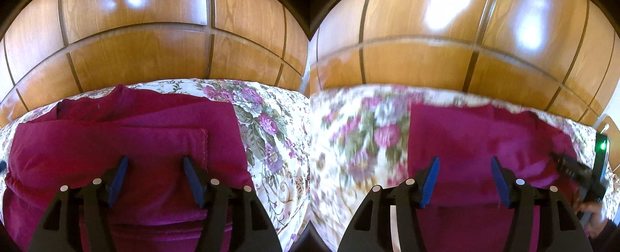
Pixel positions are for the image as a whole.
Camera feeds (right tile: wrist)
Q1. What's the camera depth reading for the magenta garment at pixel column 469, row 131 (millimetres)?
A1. 199mm, roughly.

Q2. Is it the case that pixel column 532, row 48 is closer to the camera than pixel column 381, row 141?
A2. no

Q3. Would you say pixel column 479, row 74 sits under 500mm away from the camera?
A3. yes

